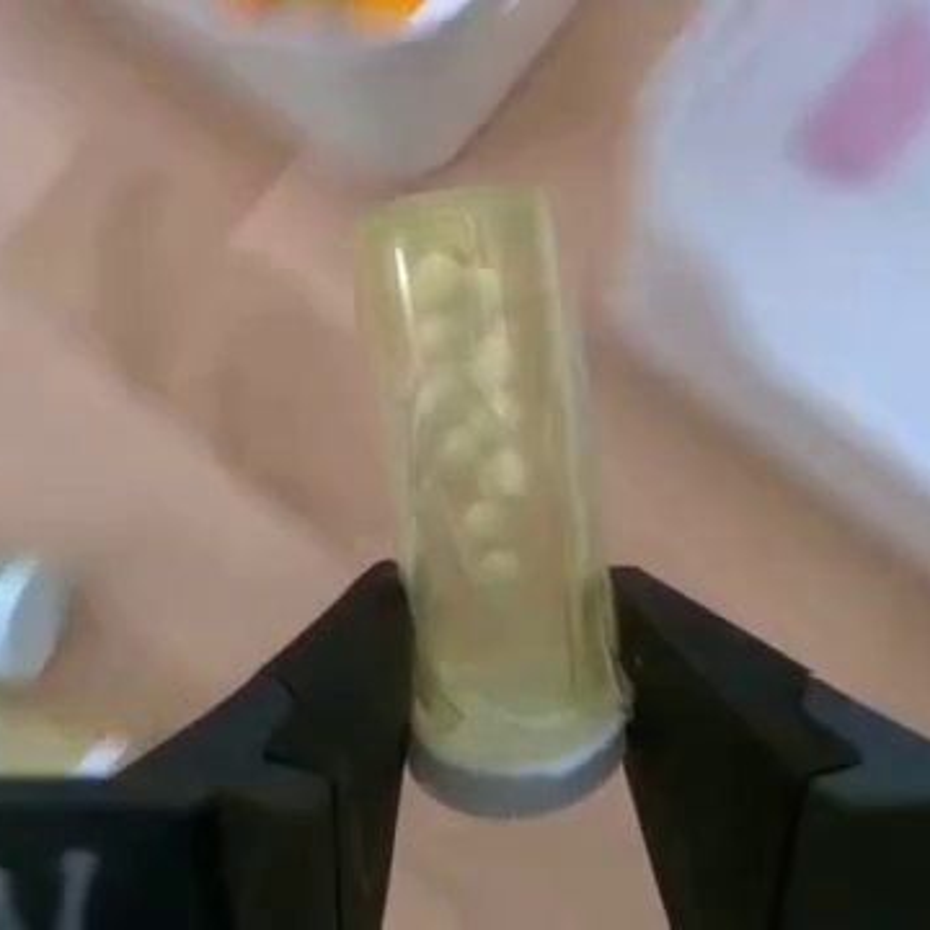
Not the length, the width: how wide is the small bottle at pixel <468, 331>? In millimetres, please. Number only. 24
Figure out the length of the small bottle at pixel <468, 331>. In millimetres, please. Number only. 73
